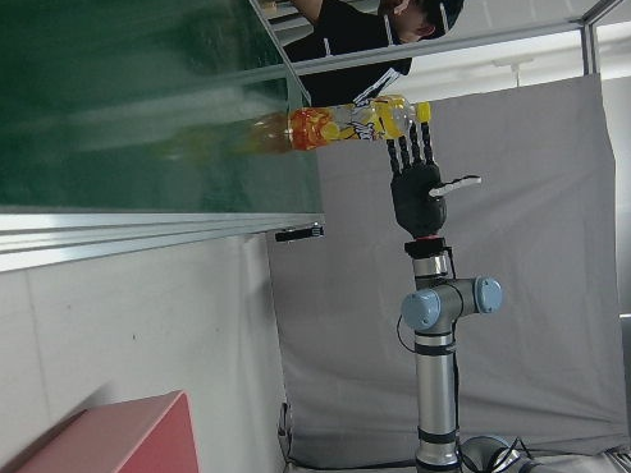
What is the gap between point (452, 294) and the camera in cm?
118.1

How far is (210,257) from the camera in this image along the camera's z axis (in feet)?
3.65

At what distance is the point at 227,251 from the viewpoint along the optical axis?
123.9 centimetres

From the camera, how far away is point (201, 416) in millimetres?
947

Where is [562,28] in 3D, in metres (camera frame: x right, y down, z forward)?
(0.651, -0.548, 1.616)

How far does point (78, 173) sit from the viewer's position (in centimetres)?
23.5

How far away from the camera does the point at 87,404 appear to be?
1.961 feet

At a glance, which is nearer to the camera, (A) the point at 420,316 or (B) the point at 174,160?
(B) the point at 174,160

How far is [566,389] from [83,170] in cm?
164.9

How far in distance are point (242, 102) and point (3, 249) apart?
454 mm

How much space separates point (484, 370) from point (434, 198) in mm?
654

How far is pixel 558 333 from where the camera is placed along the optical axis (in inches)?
63.75

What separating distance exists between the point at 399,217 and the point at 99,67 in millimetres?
1031

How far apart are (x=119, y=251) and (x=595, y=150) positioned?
5.172 ft

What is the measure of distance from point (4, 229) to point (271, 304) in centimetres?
148.9

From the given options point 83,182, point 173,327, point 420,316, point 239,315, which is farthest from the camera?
point 239,315

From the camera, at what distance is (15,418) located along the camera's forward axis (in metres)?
0.48

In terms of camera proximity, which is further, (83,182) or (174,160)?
(174,160)

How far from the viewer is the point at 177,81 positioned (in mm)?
388

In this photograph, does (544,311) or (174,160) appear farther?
(544,311)

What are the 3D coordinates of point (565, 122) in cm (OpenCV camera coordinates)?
(65.1, -29.8, 159.1)

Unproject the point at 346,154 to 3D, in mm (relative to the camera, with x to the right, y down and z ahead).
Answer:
(83, -226, 1641)

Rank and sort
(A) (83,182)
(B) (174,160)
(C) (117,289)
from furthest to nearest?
1. (C) (117,289)
2. (B) (174,160)
3. (A) (83,182)
